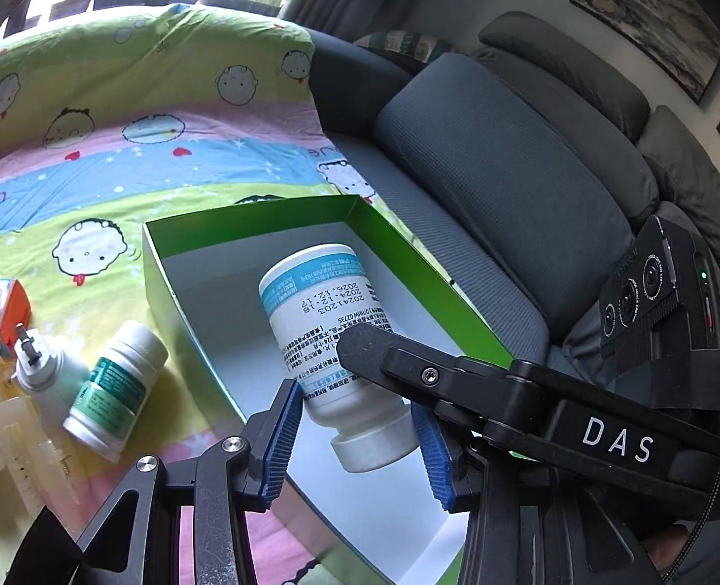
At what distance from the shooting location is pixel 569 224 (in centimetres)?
51.9

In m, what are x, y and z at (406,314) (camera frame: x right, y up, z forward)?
(0.043, -0.020, 0.283)

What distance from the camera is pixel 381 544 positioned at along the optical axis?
0.148 meters

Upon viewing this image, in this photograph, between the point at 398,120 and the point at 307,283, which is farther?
the point at 398,120

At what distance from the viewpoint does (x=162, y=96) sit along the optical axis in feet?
1.112

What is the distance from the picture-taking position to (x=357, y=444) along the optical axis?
0.342ft

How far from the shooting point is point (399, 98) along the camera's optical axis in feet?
2.080

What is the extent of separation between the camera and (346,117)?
2.063ft

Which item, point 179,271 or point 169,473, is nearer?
point 169,473

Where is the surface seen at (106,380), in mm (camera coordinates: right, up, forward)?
(-135, -45, 115)

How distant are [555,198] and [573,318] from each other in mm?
264

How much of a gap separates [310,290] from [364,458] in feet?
0.221

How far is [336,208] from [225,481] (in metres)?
0.252

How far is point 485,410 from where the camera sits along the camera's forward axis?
0.058 m

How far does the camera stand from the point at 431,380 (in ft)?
0.252

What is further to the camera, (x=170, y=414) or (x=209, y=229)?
(x=209, y=229)

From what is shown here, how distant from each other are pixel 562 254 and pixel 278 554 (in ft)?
2.174

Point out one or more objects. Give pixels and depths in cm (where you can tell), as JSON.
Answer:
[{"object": "small green-labelled bottle", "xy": [115, 386], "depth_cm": 11.7}, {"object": "white plug", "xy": [41, 366]}, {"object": "white pill bottle", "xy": [331, 336], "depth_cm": 11.0}, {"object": "green box", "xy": [164, 267]}, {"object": "cartoon-print sheet", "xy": [115, 120]}]
